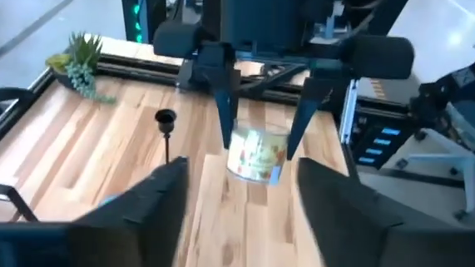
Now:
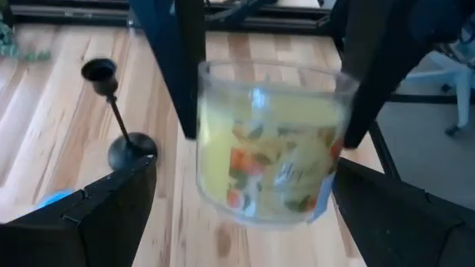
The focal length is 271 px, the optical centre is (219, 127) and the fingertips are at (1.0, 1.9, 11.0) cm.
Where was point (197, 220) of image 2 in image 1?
[209, 237]
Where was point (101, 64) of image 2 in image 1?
[167, 112]
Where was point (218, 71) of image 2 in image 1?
[240, 123]
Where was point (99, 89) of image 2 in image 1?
[162, 128]
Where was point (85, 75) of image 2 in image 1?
[156, 118]
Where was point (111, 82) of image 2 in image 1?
[170, 125]
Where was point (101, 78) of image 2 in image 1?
[165, 121]
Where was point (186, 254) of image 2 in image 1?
[198, 259]
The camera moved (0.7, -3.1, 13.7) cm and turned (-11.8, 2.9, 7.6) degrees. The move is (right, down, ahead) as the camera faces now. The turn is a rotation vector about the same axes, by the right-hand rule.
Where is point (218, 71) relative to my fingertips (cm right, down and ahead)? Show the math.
In image 1: (240, 123)
Lens distortion: small
Corrected for the turn = (240, 123) rotated by (11.8, -2.9, -7.6) degrees = (222, 65)
Parallax in y = 65 - 71 = -6 px, too small to triangulate
Depth ≈ 9.6 cm
Right of the camera = (x - centre x) * depth / focal length = (218 - 219) * 9.6 / 271 = 0.0 cm
Down from the camera = (y - centre y) * depth / focal length = (71 - 127) * 9.6 / 271 = -2.0 cm
Offset = (right, down, depth) - fingertips = (0.0, -2.0, 9.6) - (1.0, 1.9, 11.0) = (-1.0, -3.9, -1.4) cm
Between the fingers? no
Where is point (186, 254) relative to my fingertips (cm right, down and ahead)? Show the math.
In image 1: (198, 259)
Lens distortion: small
Corrected for the turn = (198, 259) rotated by (11.8, -2.9, -7.6) degrees = (199, 198)
Parallax in y = 198 - 254 = -56 px
Pixels from centre = 198 - 127 = 71 px
Depth = (focal length * move down - pixels from centre * move ahead) / parallax = (271 * (-3.1) - 71 * 13.7) / (-56) = (-840.1 - 972.7) / (-56) = -1812.8 / (-56) = 32.4 cm
Right of the camera = (x - centre x) * depth / focal length = (186 - 219) * 32.4 / 271 = -3.9 cm
Down from the camera = (y - centre y) * depth / focal length = (254 - 127) * 32.4 / 271 = 15.2 cm
Offset = (right, down, depth) - fingertips = (-3.9, 15.2, 32.4) - (1.0, 1.9, 11.0) = (-4.9, 13.3, 21.4) cm
Between the fingers? no
